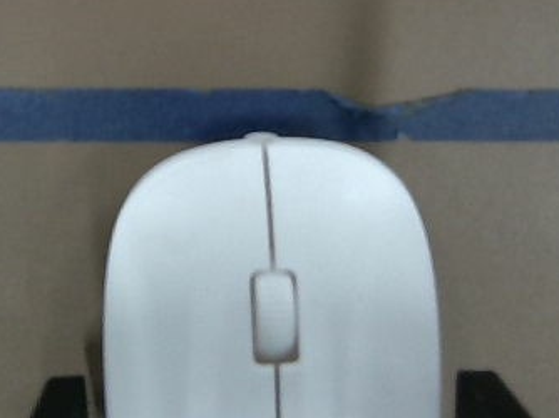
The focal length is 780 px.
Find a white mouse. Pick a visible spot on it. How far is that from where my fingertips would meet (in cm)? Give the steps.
Where the fingertips would meet: pixel (268, 405), depth: about 16.0 cm
White mouse: pixel (271, 377), depth: about 13.1 cm
Forward = object depth - fingertip depth = 13.1 - 16.0 = -2.9 cm
Right of the fingertips: about -0.2 cm
Down from the fingertips: about -1.5 cm
Distance = sqrt(forward^2 + right^2 + down^2) = sqrt((-2.9)^2 + (-0.2)^2 + (-1.5)^2) = 3.3 cm
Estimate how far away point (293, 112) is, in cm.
14.3
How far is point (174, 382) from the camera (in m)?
0.131
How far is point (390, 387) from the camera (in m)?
0.133
